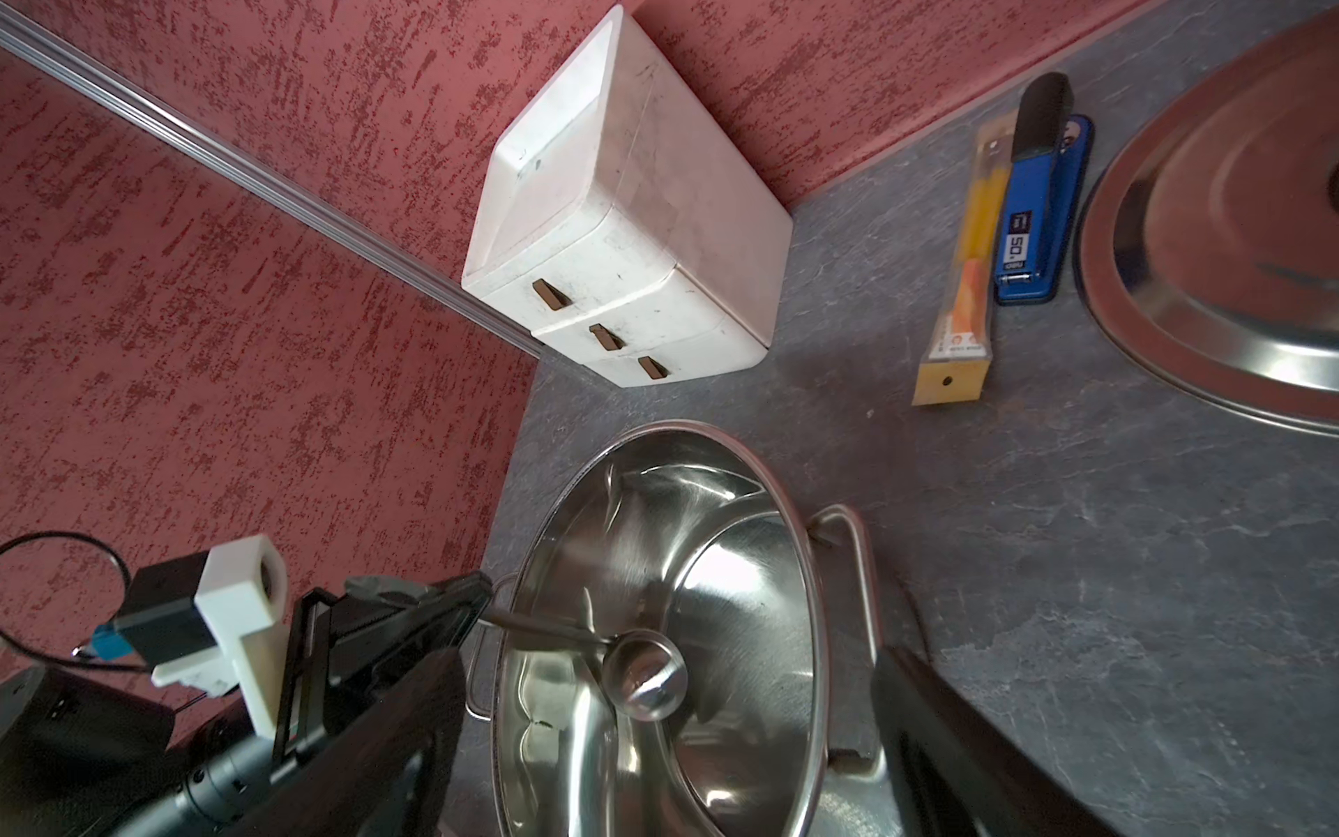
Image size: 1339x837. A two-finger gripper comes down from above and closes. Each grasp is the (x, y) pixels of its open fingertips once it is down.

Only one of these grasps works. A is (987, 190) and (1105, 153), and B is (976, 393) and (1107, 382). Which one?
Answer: A

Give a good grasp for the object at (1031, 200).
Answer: [[946, 259], [1079, 239]]

